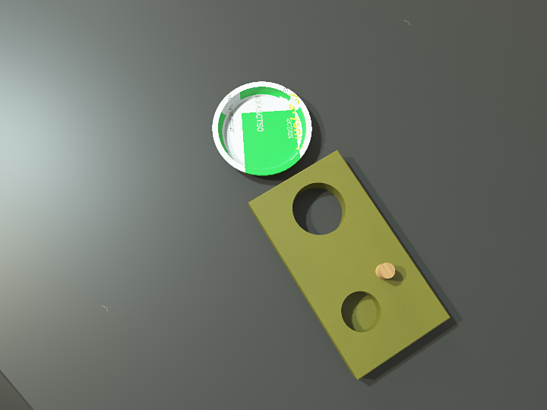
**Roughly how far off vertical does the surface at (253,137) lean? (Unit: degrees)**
90

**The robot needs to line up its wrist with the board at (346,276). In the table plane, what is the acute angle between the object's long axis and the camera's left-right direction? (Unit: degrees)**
58

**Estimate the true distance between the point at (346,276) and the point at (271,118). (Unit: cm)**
10

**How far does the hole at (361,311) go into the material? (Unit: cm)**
1

